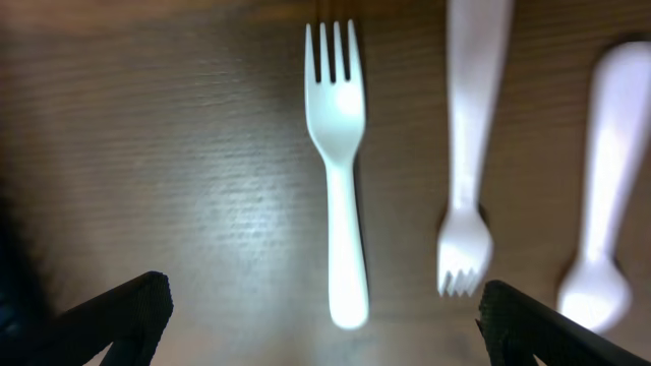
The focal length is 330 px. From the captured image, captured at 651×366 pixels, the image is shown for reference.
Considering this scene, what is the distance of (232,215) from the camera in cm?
17.4

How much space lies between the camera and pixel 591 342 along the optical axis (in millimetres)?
60

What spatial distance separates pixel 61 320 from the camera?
2.45 inches

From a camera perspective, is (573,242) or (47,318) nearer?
(573,242)

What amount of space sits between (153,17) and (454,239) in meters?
0.174

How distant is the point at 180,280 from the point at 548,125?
20.9cm

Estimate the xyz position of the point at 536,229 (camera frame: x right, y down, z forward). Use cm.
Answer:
(11.2, 2.5, 17.1)

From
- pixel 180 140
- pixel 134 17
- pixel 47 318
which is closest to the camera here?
pixel 134 17

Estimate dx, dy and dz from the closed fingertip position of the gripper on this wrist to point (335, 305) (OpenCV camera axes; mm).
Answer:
(8, 38, 99)

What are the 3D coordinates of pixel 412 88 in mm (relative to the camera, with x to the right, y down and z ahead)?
(40, -41, 146)

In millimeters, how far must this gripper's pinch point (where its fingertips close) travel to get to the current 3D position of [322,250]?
86

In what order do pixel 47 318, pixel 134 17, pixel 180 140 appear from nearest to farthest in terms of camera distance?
pixel 134 17
pixel 180 140
pixel 47 318

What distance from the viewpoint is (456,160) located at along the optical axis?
15.6 cm

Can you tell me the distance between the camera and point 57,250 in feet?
0.613

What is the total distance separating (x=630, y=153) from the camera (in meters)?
0.153

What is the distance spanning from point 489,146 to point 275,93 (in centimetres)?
10.3

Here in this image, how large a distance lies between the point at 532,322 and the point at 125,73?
174mm

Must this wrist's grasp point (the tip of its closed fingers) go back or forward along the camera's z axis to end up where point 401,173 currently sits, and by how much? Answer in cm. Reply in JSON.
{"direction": "forward", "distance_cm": 6.7}

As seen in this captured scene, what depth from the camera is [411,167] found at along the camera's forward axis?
0.160 meters

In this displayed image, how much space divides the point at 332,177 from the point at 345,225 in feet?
0.092

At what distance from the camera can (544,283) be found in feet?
0.604

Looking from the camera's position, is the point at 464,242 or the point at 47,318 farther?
the point at 47,318

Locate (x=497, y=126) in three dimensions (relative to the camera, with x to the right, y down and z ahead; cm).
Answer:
(8.1, -2.5, 15.1)

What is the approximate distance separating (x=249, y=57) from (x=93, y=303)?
110mm

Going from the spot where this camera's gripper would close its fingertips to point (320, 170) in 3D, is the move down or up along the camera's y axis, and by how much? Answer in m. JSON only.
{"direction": "up", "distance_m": 0.040}

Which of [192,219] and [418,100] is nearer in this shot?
[418,100]

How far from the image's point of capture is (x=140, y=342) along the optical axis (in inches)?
3.28
